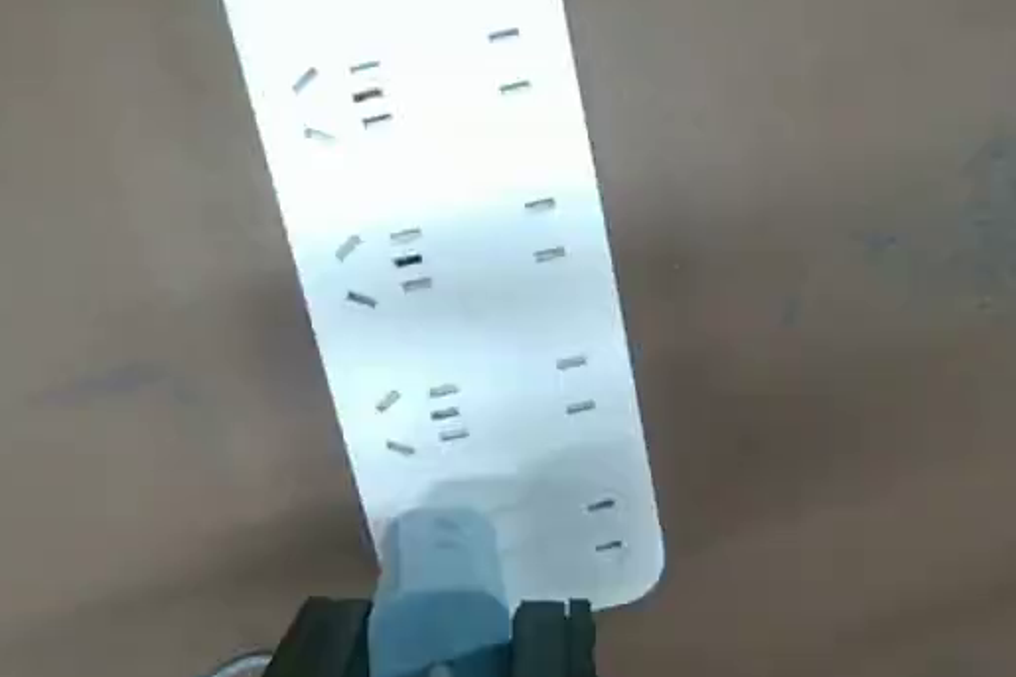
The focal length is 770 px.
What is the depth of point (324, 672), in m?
0.12
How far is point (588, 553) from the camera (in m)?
0.22
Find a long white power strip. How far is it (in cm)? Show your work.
Pixel: (448, 233)
Endpoints: (300, 282), (604, 224)
Size in the image = √((604 − 300)² + (282 − 224)²) = 309 px
Physical size ≈ 8.1 cm
Distance = focal length × physical size ÷ size in the image = 770 × 8.1 ÷ 309 = 20.2 cm
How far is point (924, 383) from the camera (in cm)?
23.2
